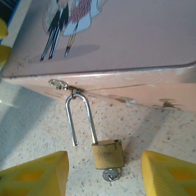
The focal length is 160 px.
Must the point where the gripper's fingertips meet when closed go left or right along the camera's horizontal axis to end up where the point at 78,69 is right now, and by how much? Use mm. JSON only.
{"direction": "left", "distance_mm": 18}

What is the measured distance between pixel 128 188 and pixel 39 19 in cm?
21.6

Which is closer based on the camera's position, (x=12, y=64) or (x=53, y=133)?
(x=12, y=64)

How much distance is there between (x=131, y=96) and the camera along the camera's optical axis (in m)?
0.137

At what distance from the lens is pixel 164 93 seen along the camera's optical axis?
11.0cm

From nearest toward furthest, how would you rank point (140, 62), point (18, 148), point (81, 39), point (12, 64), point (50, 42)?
1. point (140, 62)
2. point (81, 39)
3. point (50, 42)
4. point (12, 64)
5. point (18, 148)

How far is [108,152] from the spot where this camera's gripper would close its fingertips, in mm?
63

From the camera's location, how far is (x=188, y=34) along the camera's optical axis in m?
0.076

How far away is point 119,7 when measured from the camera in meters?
0.114

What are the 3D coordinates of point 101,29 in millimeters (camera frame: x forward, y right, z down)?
(118, 3, -51)

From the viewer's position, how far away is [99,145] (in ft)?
0.507

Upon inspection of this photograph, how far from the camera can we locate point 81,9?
14.6cm

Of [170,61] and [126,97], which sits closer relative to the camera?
[170,61]

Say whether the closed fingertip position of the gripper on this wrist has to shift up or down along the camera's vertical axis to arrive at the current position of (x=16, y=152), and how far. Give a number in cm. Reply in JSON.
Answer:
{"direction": "down", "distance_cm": 6.2}

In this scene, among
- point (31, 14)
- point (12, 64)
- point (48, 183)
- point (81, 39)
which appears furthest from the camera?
point (31, 14)

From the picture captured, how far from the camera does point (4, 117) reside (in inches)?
14.46

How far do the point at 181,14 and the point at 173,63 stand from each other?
1.10 inches

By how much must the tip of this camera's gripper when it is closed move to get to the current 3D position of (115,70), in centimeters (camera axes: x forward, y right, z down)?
(0.5, 0.7, -5.2)

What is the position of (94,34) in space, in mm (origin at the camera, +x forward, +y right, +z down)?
(122, -3, -48)

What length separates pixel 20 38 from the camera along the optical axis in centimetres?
21.8

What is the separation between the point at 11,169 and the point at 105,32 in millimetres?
100

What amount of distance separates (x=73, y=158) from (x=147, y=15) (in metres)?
0.179

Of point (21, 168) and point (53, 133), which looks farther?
point (53, 133)

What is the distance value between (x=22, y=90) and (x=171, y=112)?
0.317 m

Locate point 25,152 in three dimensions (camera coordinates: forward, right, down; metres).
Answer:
(0.273, -0.123, 0.092)

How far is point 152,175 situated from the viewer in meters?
0.073

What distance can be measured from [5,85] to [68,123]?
11.26 inches
